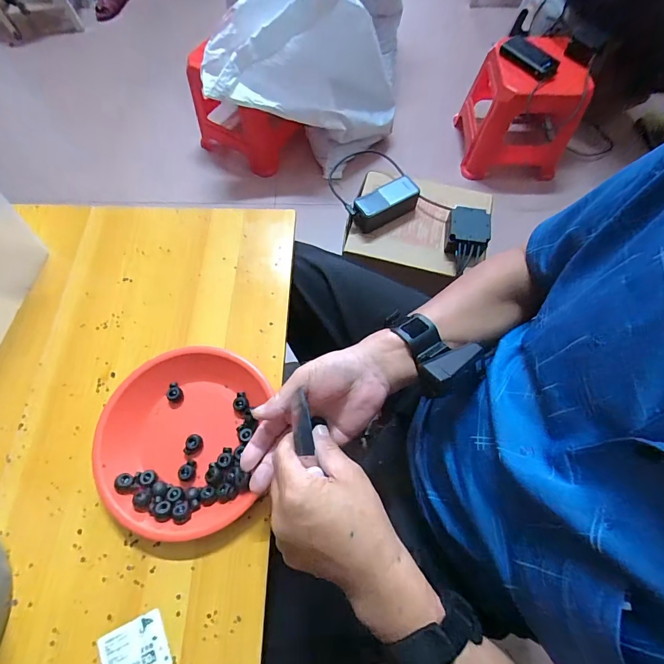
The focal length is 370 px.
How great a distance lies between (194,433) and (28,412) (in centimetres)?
19.6

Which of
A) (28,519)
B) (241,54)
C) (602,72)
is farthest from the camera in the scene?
(602,72)

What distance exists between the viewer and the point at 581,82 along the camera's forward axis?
990 millimetres

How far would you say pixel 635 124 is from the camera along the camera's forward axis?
3.917 feet

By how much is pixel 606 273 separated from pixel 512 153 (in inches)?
41.57

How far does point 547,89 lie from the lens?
983mm

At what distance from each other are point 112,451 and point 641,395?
45.9 centimetres

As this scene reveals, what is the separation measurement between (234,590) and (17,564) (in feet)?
0.729

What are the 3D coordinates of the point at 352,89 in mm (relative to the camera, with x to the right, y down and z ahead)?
(59, -699, 1054)

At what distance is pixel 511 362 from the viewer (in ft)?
1.147

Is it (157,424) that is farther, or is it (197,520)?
(157,424)

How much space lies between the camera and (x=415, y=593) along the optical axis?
0.866 feet

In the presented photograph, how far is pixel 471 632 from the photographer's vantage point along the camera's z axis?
0.876 ft

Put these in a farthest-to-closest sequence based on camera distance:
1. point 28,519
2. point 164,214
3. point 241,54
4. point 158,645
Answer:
1. point 241,54
2. point 164,214
3. point 28,519
4. point 158,645

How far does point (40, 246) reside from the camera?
19.37 inches

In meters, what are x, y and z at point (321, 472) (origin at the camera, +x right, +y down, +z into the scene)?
(-0.009, 0.123, 0.319)

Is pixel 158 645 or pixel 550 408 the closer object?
pixel 550 408

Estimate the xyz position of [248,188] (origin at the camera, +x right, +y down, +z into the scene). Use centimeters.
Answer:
(-27.2, -46.7, 119.1)

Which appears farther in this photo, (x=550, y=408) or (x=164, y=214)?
(x=164, y=214)

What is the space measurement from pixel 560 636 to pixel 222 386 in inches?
14.52

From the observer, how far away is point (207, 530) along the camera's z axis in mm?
359

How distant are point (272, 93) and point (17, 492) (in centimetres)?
100.5

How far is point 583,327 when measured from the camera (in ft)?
0.862
